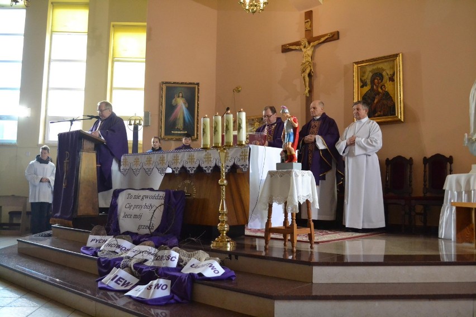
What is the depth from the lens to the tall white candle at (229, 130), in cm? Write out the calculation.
Opposite edges: (228, 110), (228, 146)
Actual span parallel to the image plane: about 35.9 cm
Span in the image = 146 - 110 = 36 px
Focal length: about 430 px
Distance from the camera = focal length * actual span / span in the image = 430 * 35.9 / 36 = 428.8 cm
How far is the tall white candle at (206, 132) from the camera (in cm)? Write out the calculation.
Opposite edges: (205, 115), (205, 149)
Actual span parallel to the image plane: about 34.9 cm
Span in the image = 149 - 115 = 34 px
Distance from the camera = focal length * actual span / span in the image = 430 * 34.9 / 34 = 441.4 cm
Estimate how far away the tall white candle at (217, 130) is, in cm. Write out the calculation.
Opposite edges: (217, 113), (217, 147)
Actual span parallel to the image plane: about 34.2 cm
Span in the image = 147 - 113 = 34 px
Distance from the camera = focal length * actual span / span in the image = 430 * 34.2 / 34 = 432.5 cm
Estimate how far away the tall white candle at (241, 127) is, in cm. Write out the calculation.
Opposite edges: (241, 109), (241, 145)
Actual span parallel to the image plane: about 36.9 cm
Span in the image = 145 - 109 = 36 px
Distance from the camera = focal length * actual span / span in the image = 430 * 36.9 / 36 = 440.8 cm
